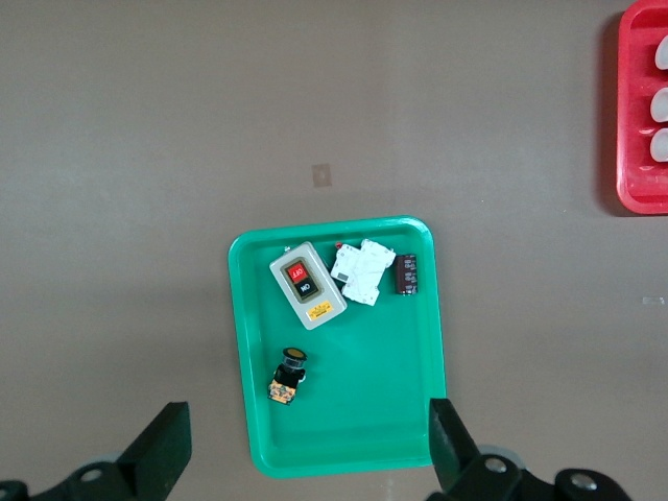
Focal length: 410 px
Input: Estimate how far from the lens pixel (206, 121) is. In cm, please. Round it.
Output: 53 centimetres.
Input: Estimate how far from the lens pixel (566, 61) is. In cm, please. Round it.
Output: 52 centimetres.
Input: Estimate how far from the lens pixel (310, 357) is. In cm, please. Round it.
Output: 55 centimetres.
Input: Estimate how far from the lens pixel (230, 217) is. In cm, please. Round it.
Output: 54 centimetres.
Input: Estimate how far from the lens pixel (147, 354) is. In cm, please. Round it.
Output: 56 centimetres.
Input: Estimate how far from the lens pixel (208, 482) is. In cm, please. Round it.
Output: 57 centimetres.
